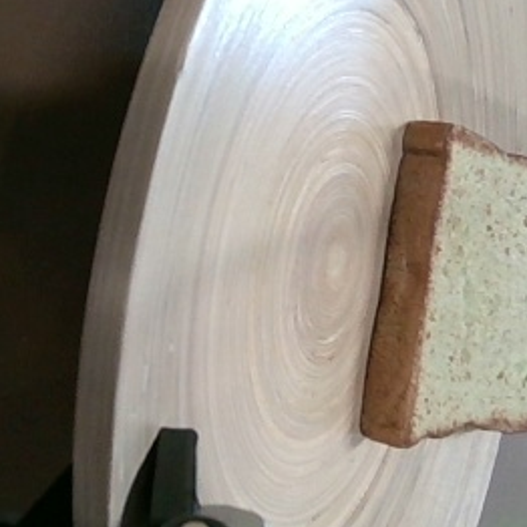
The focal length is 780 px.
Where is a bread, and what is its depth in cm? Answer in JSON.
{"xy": [495, 242], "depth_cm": 28.9}
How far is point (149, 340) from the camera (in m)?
0.168
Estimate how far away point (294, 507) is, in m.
0.238
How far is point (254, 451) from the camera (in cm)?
21.8
